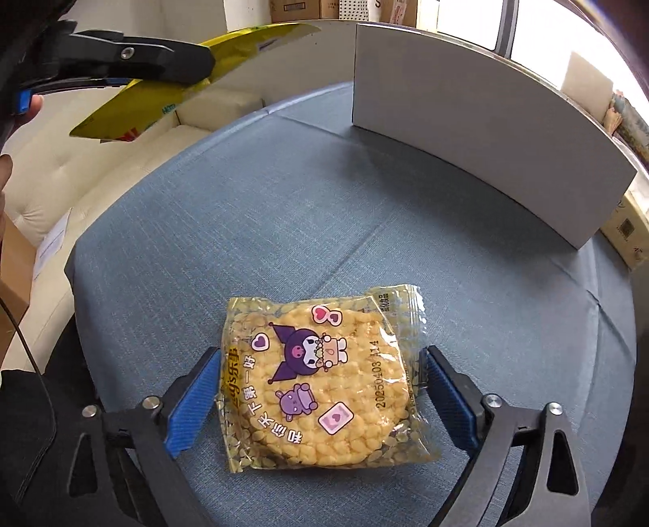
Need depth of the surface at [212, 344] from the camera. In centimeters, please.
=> Maybe 12.2 cm.
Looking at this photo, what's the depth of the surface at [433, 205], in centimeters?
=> Depth: 16.9 cm.
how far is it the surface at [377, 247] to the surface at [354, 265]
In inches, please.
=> They're about 0.8 in apart.
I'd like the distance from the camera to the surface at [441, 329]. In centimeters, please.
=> 12.3 cm.
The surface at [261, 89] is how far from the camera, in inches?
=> Somewhere near 23.5 in.
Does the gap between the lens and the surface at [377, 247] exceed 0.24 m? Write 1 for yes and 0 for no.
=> 0
